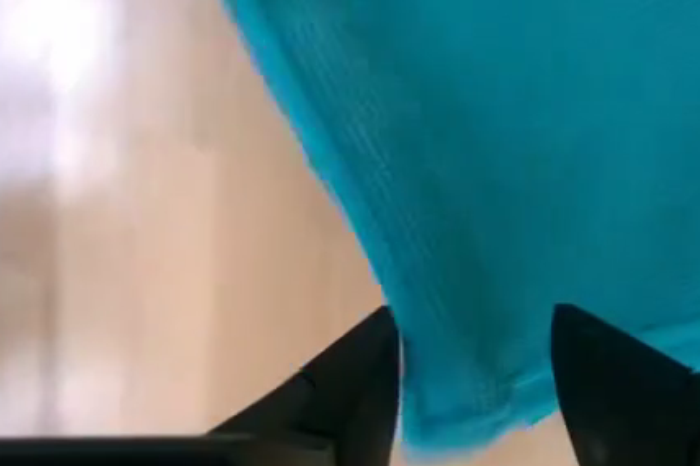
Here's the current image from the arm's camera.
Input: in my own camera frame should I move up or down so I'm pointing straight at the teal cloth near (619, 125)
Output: up
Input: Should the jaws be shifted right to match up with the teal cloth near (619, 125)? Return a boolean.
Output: true
